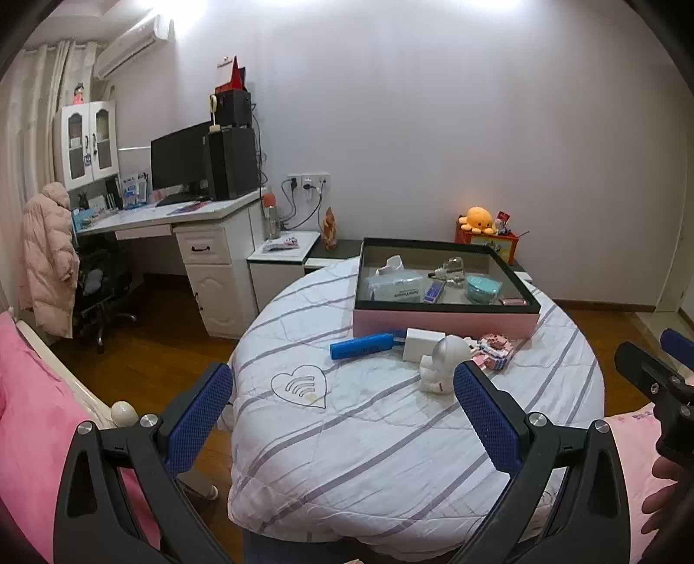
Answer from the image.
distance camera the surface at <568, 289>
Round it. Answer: 146 centimetres or so.
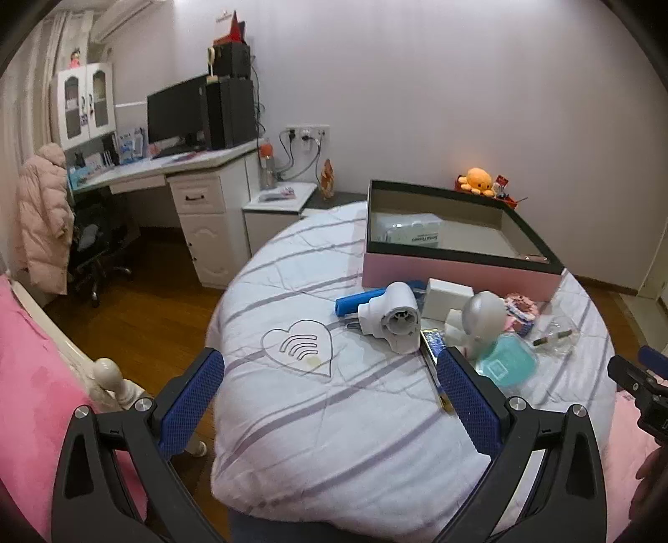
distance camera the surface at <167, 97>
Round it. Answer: 105 centimetres or so.
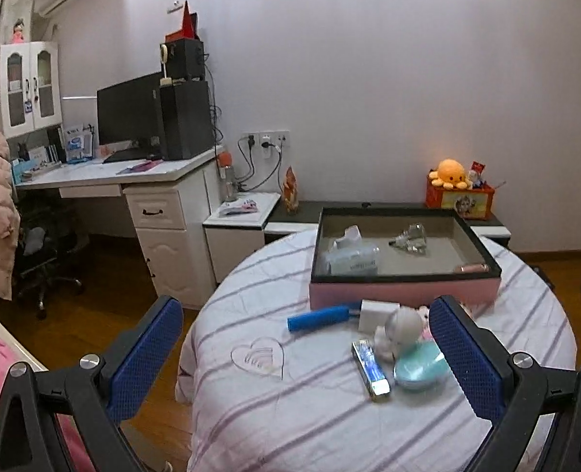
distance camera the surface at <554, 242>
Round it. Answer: 143 centimetres or so.
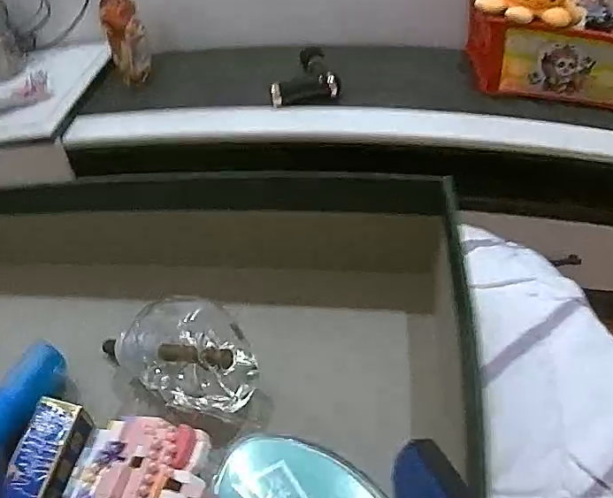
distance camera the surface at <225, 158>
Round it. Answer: 95 centimetres or so.
